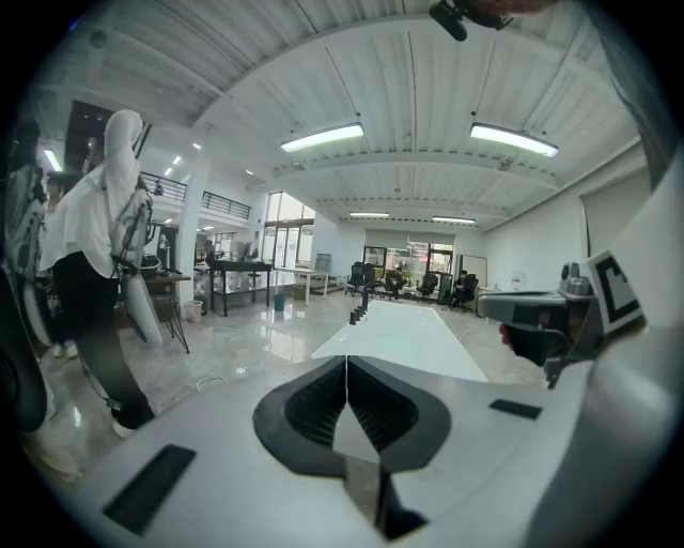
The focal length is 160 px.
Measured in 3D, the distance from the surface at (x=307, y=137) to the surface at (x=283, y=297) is 8.8ft.
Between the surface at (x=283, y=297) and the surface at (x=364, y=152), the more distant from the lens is the surface at (x=283, y=297).
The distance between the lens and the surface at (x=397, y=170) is 9.1ft.
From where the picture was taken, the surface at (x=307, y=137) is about 5.7ft away.
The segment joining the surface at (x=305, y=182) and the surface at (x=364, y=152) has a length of 6.1ft.
